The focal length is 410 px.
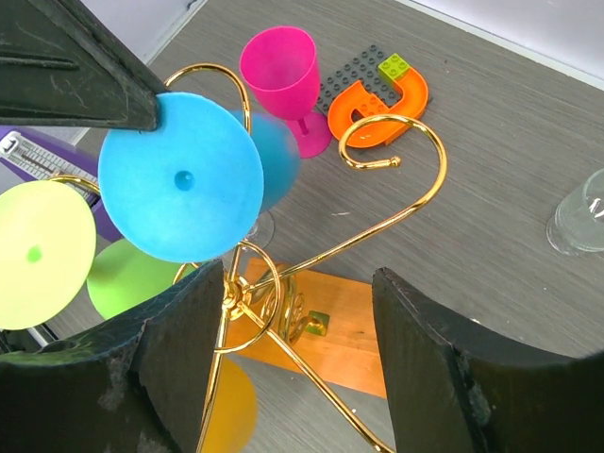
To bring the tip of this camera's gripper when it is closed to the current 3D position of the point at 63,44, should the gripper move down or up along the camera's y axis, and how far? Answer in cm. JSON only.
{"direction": "up", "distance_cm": 8.7}

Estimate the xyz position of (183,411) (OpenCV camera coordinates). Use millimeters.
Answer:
(-30, 46, 102)

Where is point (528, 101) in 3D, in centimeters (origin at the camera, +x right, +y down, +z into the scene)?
(30.1, -16.7, 54.0)

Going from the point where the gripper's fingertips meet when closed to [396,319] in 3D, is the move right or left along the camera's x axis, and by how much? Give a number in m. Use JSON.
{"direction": "right", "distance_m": 0.028}

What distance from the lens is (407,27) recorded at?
2.009 ft

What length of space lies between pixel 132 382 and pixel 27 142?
48.1cm

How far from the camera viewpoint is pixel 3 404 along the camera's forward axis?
45 millimetres

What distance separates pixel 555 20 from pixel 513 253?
0.305 metres

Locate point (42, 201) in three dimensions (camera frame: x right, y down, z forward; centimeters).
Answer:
(-13.3, -1.3, 20.8)

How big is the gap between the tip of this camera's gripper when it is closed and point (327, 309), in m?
0.354

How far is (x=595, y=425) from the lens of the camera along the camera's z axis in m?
0.041

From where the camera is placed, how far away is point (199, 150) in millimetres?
182

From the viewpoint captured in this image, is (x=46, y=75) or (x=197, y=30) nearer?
(x=46, y=75)

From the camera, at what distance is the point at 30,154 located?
0.454 meters

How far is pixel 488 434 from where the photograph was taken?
0.061 meters

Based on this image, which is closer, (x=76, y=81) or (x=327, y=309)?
(x=76, y=81)

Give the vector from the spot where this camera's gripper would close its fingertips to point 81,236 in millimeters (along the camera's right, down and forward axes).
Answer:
(-105, -12, 50)

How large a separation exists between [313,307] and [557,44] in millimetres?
476

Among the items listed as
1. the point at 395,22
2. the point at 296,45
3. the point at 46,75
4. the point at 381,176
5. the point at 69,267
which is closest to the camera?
the point at 46,75

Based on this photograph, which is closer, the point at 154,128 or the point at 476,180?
the point at 154,128

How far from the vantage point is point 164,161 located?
0.603 feet

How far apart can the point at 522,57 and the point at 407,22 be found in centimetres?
17.3

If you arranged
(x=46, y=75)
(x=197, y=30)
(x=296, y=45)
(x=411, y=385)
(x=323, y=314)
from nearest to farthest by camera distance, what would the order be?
1. (x=411, y=385)
2. (x=46, y=75)
3. (x=296, y=45)
4. (x=323, y=314)
5. (x=197, y=30)

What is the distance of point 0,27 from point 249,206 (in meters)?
0.116

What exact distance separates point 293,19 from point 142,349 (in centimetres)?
68.5

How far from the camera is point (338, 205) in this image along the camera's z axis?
54.8cm

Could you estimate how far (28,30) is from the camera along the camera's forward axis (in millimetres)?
152
